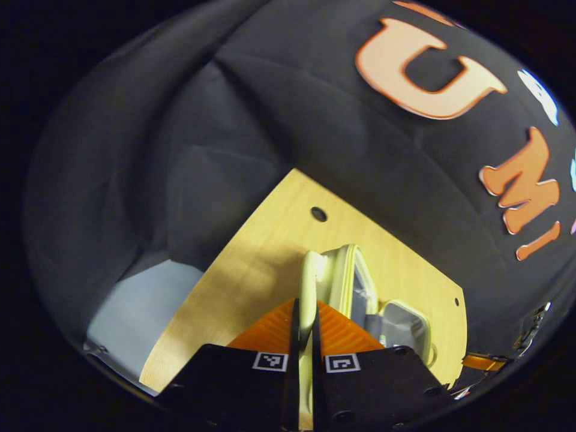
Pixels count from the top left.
Next: depth of the table at (260, 264) minus depth of pixel (221, 327).

0.115 m.

How far does the camera sit from pixel (427, 225)?

0.493 m.

Roughly how far is the table at (260, 264) from pixel (427, 225) in the actual scene?

0.521 m.

Not the pixel distance, the real one: how far is pixel (292, 230) from pixel (221, 327)?

0.283 m.

For this image, determine the depth of pixel (292, 230).

0.441 m.

